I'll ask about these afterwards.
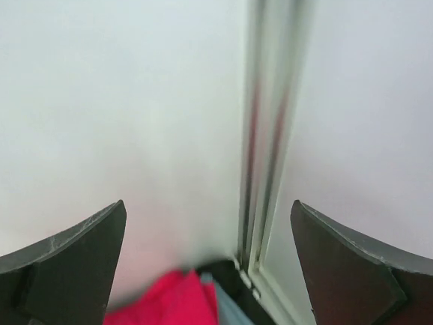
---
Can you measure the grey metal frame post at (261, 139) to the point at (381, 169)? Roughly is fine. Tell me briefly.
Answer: About 103 millimeters.
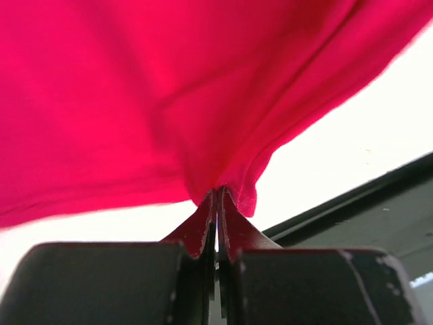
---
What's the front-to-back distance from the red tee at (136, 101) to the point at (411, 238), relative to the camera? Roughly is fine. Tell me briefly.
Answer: 85 millimeters behind.
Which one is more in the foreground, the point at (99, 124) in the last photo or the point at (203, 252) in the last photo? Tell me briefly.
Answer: Closer: the point at (203, 252) in the last photo
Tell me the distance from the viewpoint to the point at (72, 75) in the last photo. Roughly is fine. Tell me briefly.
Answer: Approximately 164 millimeters.
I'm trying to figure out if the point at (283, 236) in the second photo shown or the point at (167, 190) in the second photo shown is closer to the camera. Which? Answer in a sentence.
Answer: It's the point at (167, 190) in the second photo shown.
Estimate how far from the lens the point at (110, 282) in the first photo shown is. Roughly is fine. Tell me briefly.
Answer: Somewhere near 126 millimeters.
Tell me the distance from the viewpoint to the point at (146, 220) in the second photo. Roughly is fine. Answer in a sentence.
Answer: The camera is 213 millimeters from the point at (146, 220) in the second photo.
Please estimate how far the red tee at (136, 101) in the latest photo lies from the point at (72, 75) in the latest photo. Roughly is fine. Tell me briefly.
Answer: Around 41 millimeters.
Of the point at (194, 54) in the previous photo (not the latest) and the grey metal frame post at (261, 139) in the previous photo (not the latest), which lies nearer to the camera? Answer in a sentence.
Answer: I'd say the point at (194, 54) in the previous photo (not the latest).
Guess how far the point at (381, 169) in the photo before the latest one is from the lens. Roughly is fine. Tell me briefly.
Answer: Close to 172 millimeters.
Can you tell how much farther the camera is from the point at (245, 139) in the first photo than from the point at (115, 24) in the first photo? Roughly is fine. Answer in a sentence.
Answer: That's about 113 millimeters.
